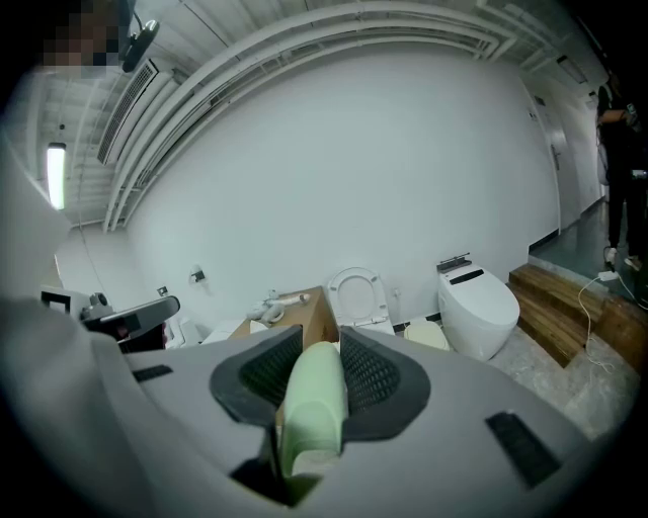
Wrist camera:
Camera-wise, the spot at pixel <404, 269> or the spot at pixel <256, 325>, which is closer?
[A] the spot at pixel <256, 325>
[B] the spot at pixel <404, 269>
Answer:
A
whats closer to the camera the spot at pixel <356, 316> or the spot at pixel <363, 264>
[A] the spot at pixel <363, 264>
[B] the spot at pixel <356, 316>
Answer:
B
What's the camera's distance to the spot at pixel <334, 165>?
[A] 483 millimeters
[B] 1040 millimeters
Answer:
B
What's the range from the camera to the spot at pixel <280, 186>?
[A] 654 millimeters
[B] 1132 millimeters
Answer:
B
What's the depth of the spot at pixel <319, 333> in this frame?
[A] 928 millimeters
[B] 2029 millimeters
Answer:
A
